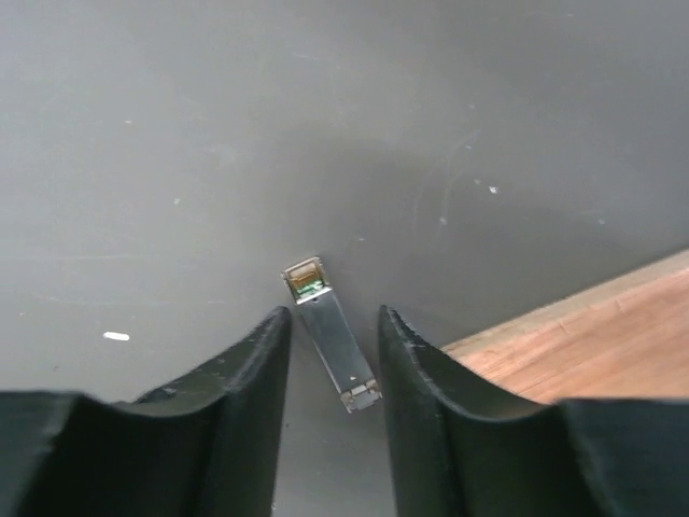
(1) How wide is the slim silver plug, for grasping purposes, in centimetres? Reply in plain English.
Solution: It measures about 1.4 centimeters.
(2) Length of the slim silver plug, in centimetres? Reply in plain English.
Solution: My estimate is 6.1 centimeters.
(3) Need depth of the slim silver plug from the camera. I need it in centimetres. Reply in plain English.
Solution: That's 15.4 centimeters.
